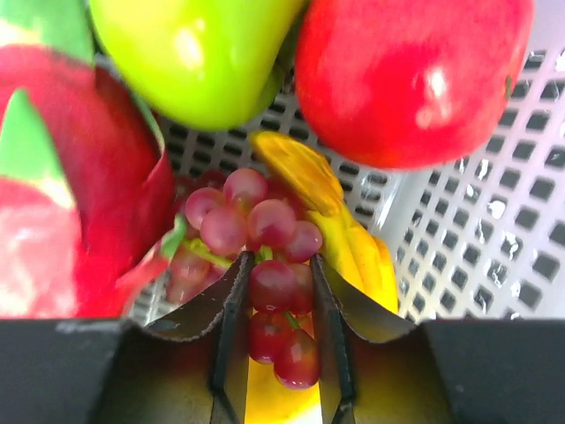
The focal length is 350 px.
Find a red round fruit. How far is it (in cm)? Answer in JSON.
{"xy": [415, 79], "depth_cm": 9.8}
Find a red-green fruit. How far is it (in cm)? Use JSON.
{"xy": [71, 202], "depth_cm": 10.7}
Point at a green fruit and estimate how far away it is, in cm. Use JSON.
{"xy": [195, 52], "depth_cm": 9.9}
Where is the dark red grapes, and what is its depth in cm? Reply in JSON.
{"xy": [274, 291], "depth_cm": 12.0}
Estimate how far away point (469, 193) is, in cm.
13.6
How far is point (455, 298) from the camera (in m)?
0.133
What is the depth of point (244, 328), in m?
0.103
